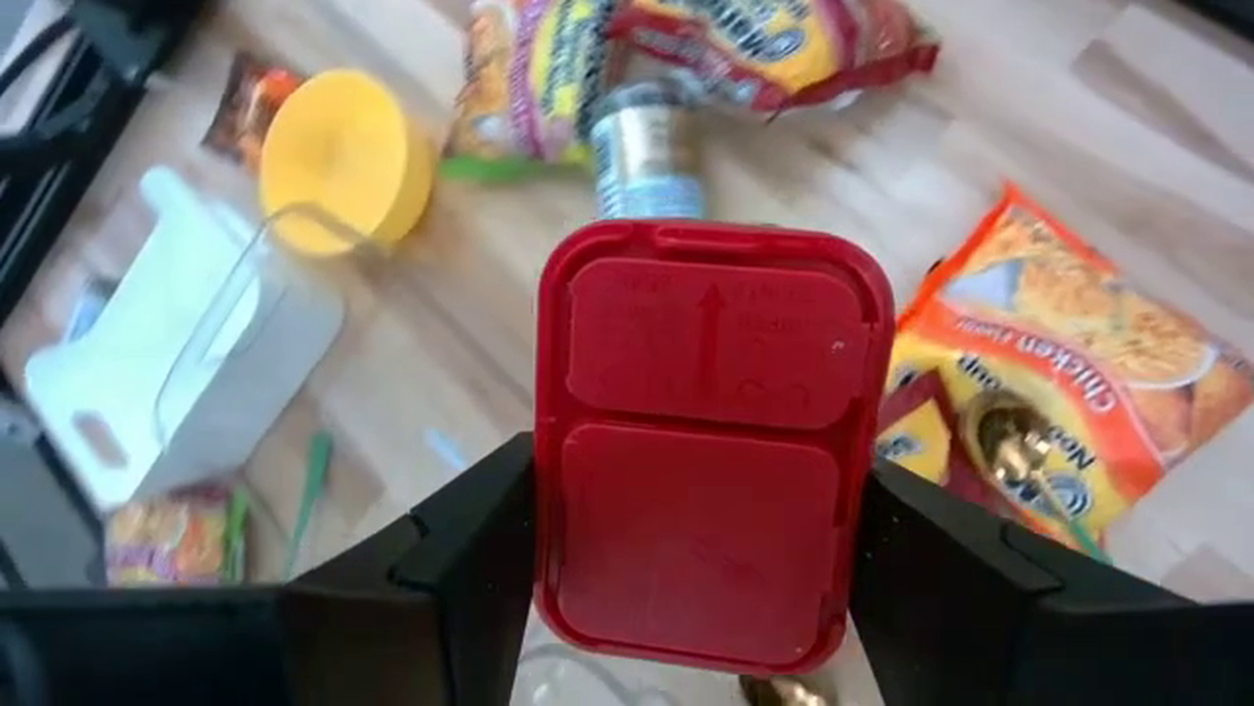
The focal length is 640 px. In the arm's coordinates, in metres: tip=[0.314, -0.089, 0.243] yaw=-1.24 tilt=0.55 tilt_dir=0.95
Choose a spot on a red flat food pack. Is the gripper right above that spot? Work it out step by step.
Red flat food pack: at (706, 442)
Spot straight below the gripper: (688, 463)
Gap right in the image: about 0.007 m
Gap up in the image: about 0.005 m
Image right, in the arm's axes = (cos(yaw), sin(yaw)) = (cos(-1.24), sin(-1.24)) = (0.325, -0.946)
Image up, in the arm's axes = (-sin(yaw), cos(yaw)) = (0.946, 0.325)
Move = gap right * image right + gap up * image up = 0.007 * (0.325, -0.946) + 0.005 * (0.946, 0.325) = (0.007, -0.005) m
Goal = tip + move = (0.314, -0.089) + (0.007, -0.005) = (0.321, -0.094) m
Distance to move = sqrt(0.007^2 + (-0.005)^2) = 0.009 m
Lined up (within 0.02 m)? 0.009 < 0.02, so yes
